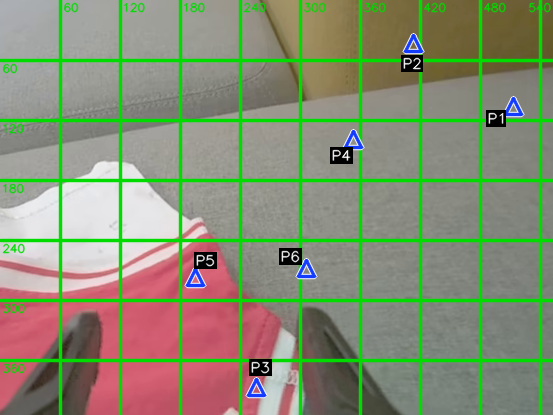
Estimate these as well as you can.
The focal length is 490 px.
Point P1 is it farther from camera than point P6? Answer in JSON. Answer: {"value": true}
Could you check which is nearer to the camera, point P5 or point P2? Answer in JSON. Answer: {"value": "point P5"}
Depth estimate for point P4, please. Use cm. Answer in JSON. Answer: {"value_cm": 32.4}
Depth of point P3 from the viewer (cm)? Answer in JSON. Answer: {"value_cm": 16.2}
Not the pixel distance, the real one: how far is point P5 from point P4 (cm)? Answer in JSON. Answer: {"value_cm": 16.5}
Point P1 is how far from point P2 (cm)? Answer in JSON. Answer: {"value_cm": 17.0}
